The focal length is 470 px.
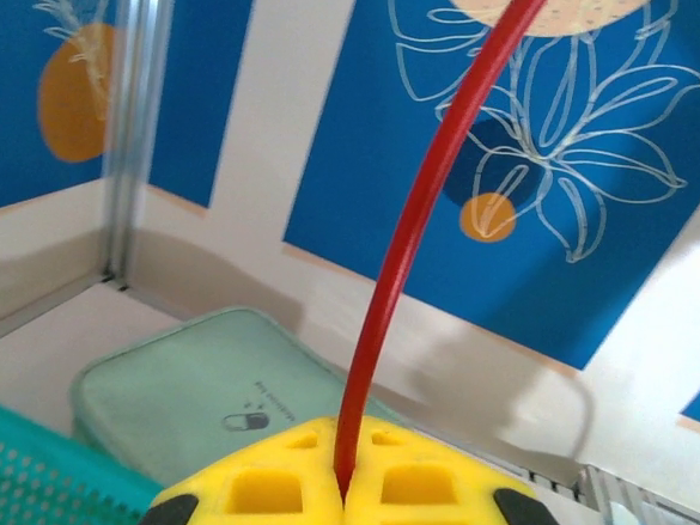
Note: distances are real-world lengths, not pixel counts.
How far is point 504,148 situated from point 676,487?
1.639ft

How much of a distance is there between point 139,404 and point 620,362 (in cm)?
53.8

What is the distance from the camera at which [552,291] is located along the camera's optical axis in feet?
1.849

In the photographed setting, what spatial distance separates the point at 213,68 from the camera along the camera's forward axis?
565 millimetres

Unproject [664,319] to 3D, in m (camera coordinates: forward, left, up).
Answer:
(0.544, -0.361, -0.066)

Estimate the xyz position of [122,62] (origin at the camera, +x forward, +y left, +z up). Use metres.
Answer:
(0.556, 0.273, 0.240)

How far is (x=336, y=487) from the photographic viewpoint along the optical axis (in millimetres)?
66

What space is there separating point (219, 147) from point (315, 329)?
0.277m

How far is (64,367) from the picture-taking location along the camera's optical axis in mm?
492

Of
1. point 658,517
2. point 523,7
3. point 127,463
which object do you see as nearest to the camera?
point 523,7

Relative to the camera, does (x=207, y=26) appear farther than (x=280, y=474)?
Yes

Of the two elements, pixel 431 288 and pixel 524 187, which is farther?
pixel 431 288

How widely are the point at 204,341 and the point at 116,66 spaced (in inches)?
13.99

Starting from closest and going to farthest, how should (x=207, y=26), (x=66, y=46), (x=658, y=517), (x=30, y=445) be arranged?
(x=30, y=445), (x=66, y=46), (x=207, y=26), (x=658, y=517)

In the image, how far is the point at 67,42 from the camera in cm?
47.8

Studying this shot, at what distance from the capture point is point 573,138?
50.1cm

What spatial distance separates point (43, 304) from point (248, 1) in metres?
0.440

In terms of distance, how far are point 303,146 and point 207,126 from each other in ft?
0.424

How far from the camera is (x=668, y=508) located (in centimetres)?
61.1

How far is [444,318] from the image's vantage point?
610 mm

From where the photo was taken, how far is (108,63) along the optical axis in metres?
0.544

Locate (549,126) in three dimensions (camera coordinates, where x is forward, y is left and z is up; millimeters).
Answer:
(502, -211, 144)

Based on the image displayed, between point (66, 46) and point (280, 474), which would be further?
point (66, 46)
